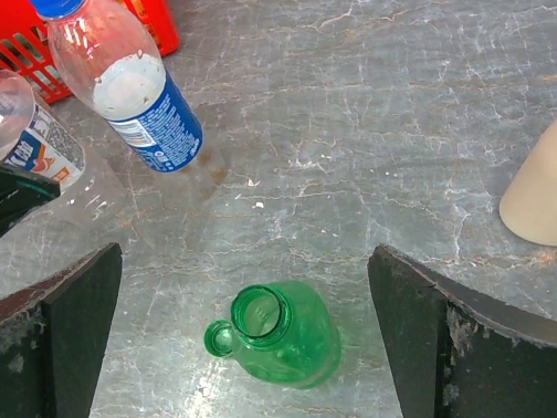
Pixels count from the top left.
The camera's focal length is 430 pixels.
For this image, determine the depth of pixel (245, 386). 34.0 cm.
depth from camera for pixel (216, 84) 47.0 cm.
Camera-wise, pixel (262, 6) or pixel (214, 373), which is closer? Pixel (214, 373).
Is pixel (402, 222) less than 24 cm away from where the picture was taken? Nope.
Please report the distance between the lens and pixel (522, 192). 30.7 cm.
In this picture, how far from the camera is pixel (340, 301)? 35.3 cm.
